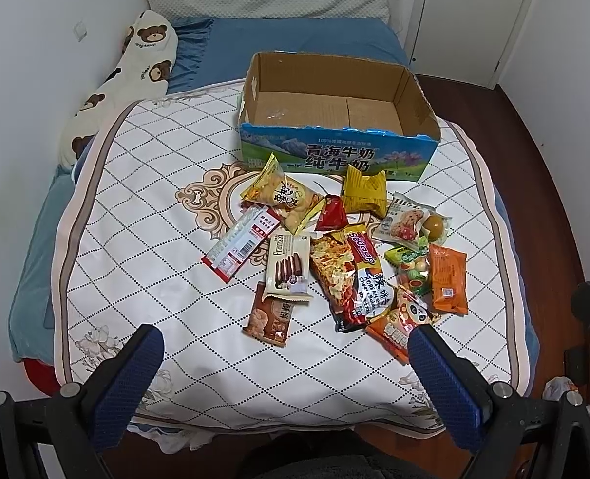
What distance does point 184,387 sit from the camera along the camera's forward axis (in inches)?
13.13

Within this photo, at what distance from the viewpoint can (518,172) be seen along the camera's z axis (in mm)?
1458

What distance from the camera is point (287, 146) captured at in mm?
406

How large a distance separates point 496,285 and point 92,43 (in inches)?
59.54

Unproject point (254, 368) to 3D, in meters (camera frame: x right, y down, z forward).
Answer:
(-0.049, 0.159, 0.345)

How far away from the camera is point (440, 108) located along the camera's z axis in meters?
1.661

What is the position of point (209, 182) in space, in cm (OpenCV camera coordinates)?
(-12.9, -8.7, 43.7)

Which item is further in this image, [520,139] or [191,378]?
[520,139]

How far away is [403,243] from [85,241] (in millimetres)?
477

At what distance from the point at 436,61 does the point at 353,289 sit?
79.05 inches

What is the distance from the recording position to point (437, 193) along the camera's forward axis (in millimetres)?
462

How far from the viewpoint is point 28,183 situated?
0.660m

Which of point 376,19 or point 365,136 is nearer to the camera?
point 365,136

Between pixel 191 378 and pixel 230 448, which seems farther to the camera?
pixel 230 448

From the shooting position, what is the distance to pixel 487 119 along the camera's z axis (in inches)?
65.18

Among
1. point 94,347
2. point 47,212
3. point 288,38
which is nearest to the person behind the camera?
point 94,347

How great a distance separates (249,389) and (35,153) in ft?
3.221

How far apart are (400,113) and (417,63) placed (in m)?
1.597

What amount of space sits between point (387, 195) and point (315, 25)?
1315 mm

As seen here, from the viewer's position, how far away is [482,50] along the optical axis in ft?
4.833

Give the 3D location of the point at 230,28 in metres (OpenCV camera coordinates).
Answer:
(-0.316, -1.068, 1.226)

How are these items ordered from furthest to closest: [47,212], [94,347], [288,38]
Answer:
[288,38]
[47,212]
[94,347]

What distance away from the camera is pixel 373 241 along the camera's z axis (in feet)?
1.393
